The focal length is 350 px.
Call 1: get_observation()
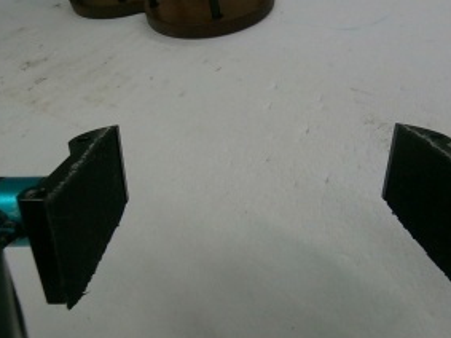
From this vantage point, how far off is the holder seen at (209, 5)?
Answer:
The holder seen at (209, 5) is at a depth of 0.247 meters.
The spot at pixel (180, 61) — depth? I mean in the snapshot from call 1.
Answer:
The picture puts the spot at pixel (180, 61) at a depth of 0.236 meters.
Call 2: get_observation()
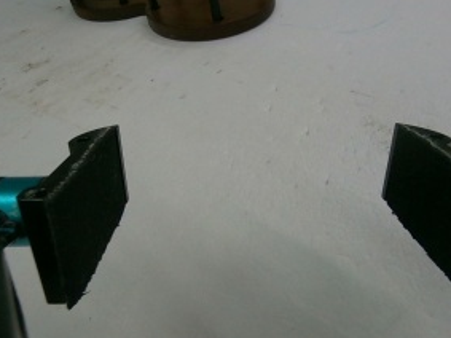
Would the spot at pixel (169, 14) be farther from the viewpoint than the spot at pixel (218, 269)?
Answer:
yes
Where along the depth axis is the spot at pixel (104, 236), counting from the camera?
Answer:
The camera sees the spot at pixel (104, 236) at a depth of 0.091 meters.
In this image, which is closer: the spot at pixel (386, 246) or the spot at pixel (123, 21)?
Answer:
The nearer to the camera, of the spot at pixel (386, 246) and the spot at pixel (123, 21), is the spot at pixel (386, 246).
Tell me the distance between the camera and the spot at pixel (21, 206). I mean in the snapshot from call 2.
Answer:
Looking through the camera, the spot at pixel (21, 206) is about 0.067 meters away.
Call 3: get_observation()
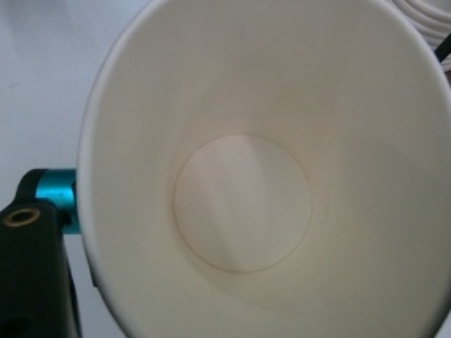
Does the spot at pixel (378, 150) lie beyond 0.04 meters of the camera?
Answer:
yes
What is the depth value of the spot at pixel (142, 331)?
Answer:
The distance between the lens and the spot at pixel (142, 331) is 0.061 meters.
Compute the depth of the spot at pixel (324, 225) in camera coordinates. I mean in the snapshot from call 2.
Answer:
The estimated depth of the spot at pixel (324, 225) from the camera is 0.139 meters.
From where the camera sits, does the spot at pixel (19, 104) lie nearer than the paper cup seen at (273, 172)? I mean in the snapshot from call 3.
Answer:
no
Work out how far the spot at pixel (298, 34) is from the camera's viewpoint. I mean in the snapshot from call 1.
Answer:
Relative to the camera, the spot at pixel (298, 34) sits at a depth of 0.243 meters.
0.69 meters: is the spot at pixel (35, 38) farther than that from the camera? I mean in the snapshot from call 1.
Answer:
no
